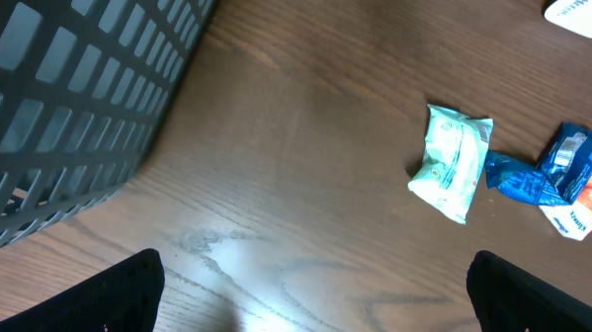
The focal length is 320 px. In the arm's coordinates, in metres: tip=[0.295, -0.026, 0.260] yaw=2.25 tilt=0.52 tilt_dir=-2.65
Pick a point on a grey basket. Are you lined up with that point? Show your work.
Grey basket: pixel (84, 85)
Going straight down, the gripper lands at: (286, 195)
Offset right in the image: about -0.122 m
Offset up in the image: about 0.077 m
Image right, in the arm's axes = (cos(yaw), sin(yaw)) = (cos(2.25), sin(2.25)) = (-0.628, 0.778)
Image up, in the arm's axes = (-sin(yaw), cos(yaw)) = (-0.778, -0.628)
Move = offset right * image right + offset up * image up = -0.122 * (-0.628, 0.778) + 0.077 * (-0.778, -0.628) = (0.017, -0.143) m
Target = tip + move = (0.295, -0.026) + (0.017, -0.143) = (0.312, -0.169) m
Length of the move = sqrt(0.017^2 + (-0.143)^2) = 0.144 m
Lined up (within 0.02 m)? 0.144 >= 0.02, so no
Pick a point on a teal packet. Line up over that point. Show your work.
Teal packet: pixel (451, 160)
Going straight down, the gripper lands at: (286, 195)
Offset right in the image: about 0.177 m
Offset up in the image: about 0.042 m
Image right, in the arm's axes = (cos(yaw), sin(yaw)) = (cos(2.25), sin(2.25)) = (-0.628, 0.778)
Image up, in the arm's axes = (-sin(yaw), cos(yaw)) = (-0.778, -0.628)
Move = offset right * image right + offset up * image up = 0.177 * (-0.628, 0.778) + 0.042 * (-0.778, -0.628) = (-0.144, 0.111) m
Target = tip + move = (0.295, -0.026) + (-0.144, 0.111) = (0.151, 0.085) m
Length of the move = sqrt((-0.144)^2 + 0.111^2) = 0.182 m
Lined up to begin with (within 0.02 m)? 0.182 >= 0.02, so no
